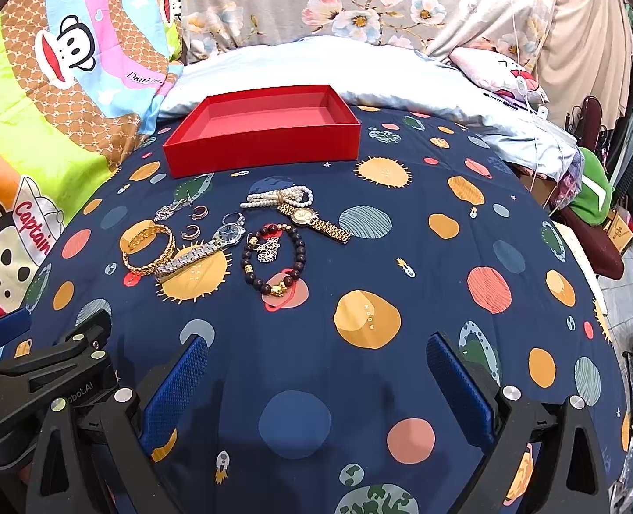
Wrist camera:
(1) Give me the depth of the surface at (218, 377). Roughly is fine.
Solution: 15 centimeters
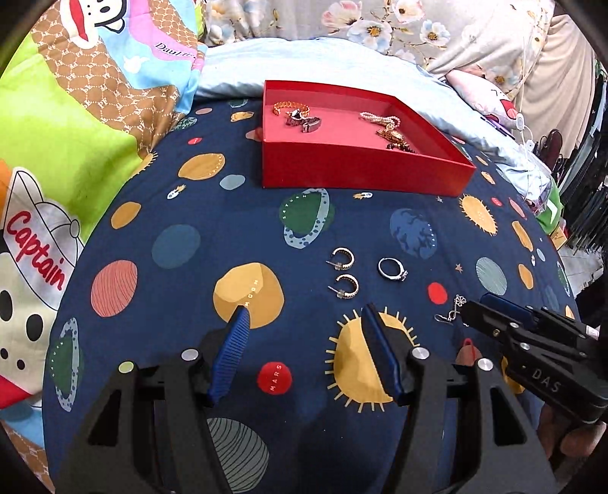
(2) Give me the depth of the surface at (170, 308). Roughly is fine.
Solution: 13 centimeters
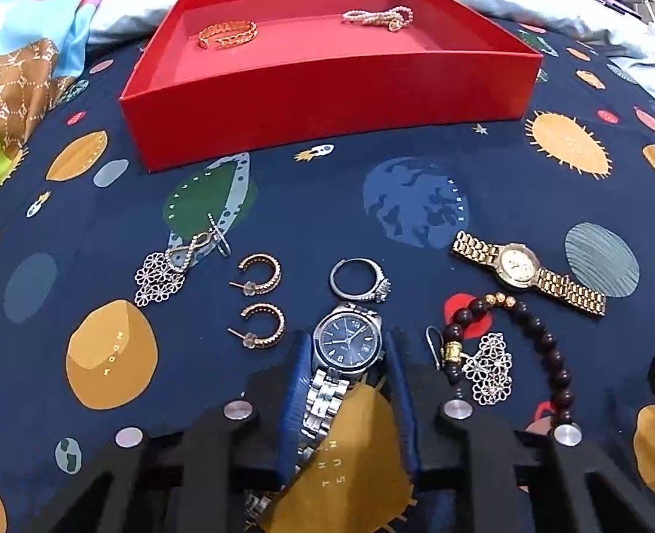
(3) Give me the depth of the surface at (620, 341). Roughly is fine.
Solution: 12 centimeters
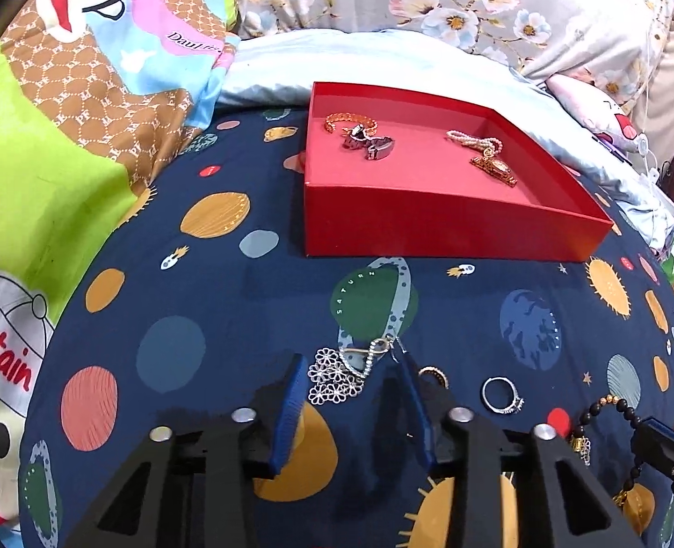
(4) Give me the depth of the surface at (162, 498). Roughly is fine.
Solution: 4 centimeters
